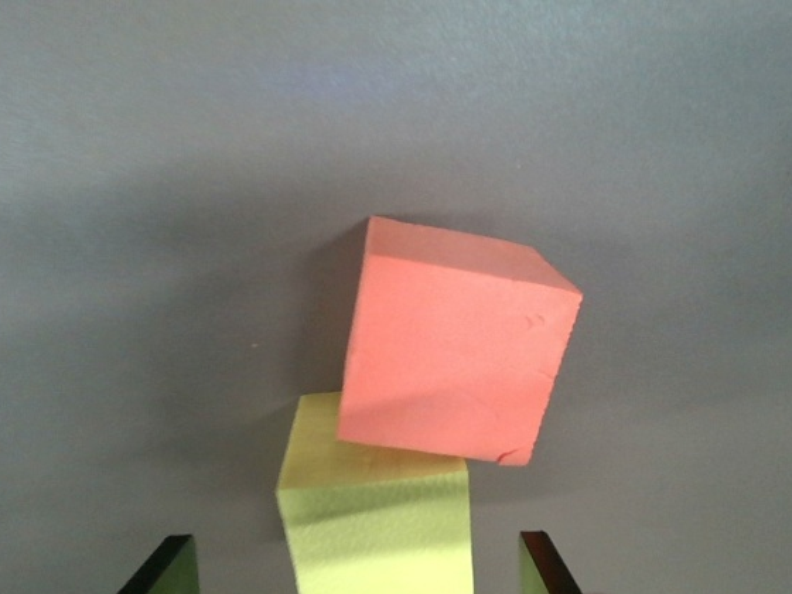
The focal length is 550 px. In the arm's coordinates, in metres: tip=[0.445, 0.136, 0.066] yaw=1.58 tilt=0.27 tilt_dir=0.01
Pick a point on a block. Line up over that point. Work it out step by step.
Block: at (374, 516)
Where the gripper would land: (360, 520)
Gap right in the image ≈ 0.005 m
Gap up in the image ≈ 0.001 m
Image right, in the arm's axes = (cos(yaw), sin(yaw)) = (cos(1.58), sin(1.58)) = (-0.009, 1.000)
Image up, in the arm's axes = (-sin(yaw), cos(yaw)) = (-1.000, -0.009)
Move = gap right * image right + gap up * image up = 0.005 * (-0.009, 1.000) + 0.001 * (-1.000, -0.009) = (-0.001, 0.005) m
New position = tip + move = (0.445, 0.136) + (-0.001, 0.005) = (0.444, 0.141) m
Distance to move = sqrt((-0.001)^2 + 0.005^2) = 0.005 m
Lined up before the move (within 0.02 m)? 0.005 < 0.02, so yes
